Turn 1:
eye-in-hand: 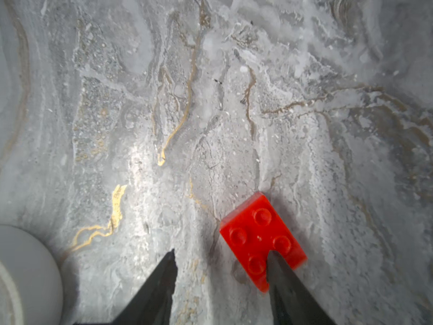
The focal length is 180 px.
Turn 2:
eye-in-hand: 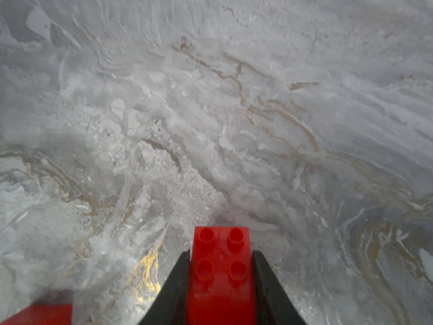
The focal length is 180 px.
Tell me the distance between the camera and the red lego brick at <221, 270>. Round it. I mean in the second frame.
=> The red lego brick at <221, 270> sits about 9 centimetres away.
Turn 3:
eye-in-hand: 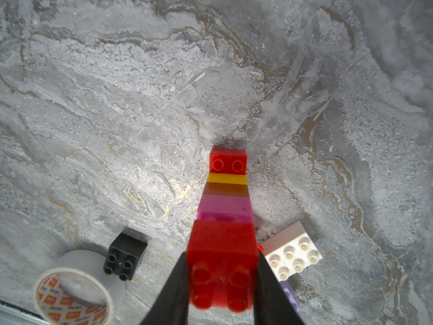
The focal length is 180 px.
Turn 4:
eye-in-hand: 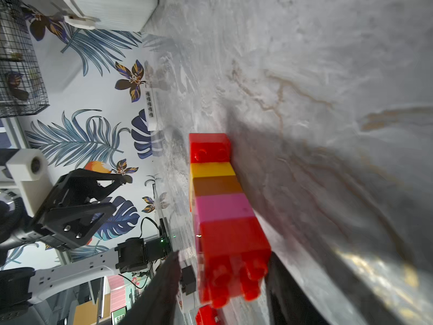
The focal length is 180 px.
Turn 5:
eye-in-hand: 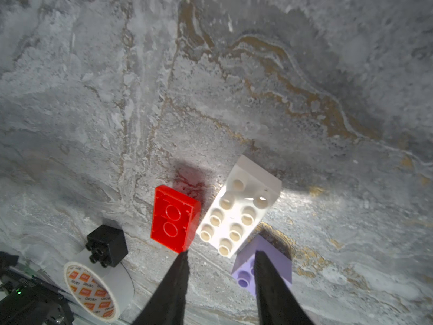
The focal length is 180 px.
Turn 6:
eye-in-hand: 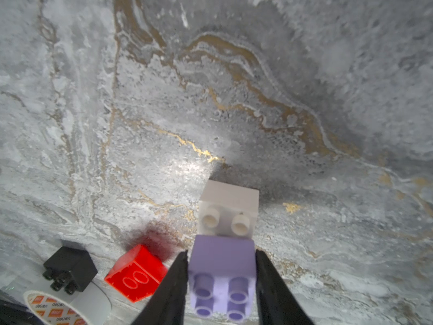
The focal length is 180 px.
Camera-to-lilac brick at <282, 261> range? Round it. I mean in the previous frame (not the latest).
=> Looks like 13 centimetres.
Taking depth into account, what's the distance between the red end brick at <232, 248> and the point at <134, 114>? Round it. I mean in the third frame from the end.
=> About 73 centimetres, straight-line.
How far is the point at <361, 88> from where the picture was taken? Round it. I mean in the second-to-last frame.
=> Around 9 centimetres.
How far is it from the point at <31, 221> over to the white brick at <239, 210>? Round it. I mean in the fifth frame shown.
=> Roughly 33 centimetres.
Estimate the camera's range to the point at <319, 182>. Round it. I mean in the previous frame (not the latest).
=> Estimated at 11 centimetres.
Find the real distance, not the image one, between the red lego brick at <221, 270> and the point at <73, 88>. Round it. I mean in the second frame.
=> 17 centimetres
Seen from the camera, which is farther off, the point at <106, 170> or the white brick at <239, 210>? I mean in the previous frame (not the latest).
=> The point at <106, 170>, by depth.
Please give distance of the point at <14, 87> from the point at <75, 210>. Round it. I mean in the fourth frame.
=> Somewhere around 49 centimetres.
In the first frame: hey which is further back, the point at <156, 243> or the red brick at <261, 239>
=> The point at <156, 243> lies farther out.
